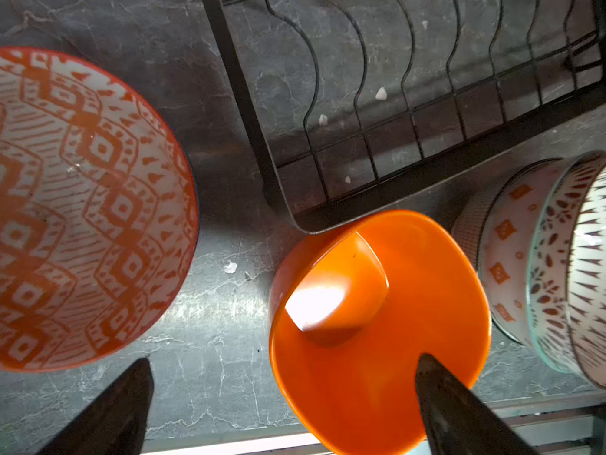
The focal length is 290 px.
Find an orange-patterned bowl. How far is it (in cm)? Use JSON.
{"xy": [34, 202], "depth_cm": 14.9}
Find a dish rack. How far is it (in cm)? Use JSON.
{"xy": [413, 57], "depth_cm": 21.3}
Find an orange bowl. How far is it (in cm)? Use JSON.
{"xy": [346, 385], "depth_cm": 18.7}
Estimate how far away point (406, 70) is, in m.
0.216
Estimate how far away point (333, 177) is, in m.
0.212
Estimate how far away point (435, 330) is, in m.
0.182
